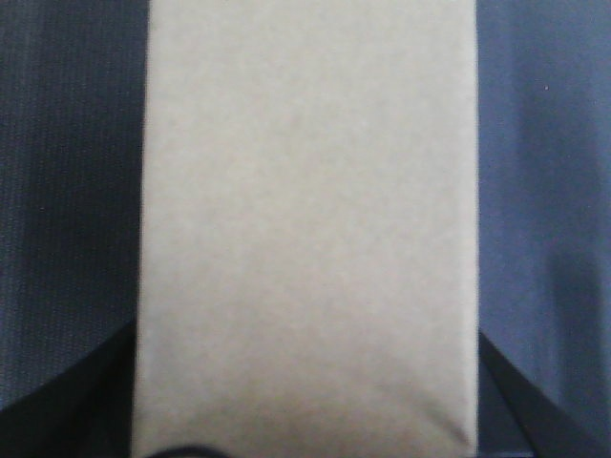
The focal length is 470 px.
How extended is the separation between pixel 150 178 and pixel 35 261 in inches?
4.77

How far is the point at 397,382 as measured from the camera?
0.241 feet

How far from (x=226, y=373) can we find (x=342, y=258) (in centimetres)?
2.6

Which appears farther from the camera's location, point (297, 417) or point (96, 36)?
point (96, 36)

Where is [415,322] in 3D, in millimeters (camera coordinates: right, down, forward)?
(19, 18, 75)

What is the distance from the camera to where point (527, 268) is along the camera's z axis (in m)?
0.288

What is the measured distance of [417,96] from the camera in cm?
7.8

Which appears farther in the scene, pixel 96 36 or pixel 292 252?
pixel 96 36

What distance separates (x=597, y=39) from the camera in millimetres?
337

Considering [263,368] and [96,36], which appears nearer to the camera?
[263,368]

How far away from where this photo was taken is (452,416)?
0.241ft

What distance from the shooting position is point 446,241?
0.076 m

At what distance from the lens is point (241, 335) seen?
7.4cm

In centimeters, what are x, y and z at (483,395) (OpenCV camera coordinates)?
(3.1, 3.1, 8.0)

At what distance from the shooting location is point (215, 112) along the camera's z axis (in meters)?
0.079

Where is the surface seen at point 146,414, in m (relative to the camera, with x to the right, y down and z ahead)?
(-0.023, 0.031, 0.072)

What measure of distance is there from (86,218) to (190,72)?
0.405 ft

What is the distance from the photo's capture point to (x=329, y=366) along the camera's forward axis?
7.4cm

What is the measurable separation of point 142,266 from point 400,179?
0.045 metres

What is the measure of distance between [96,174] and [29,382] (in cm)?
7.8
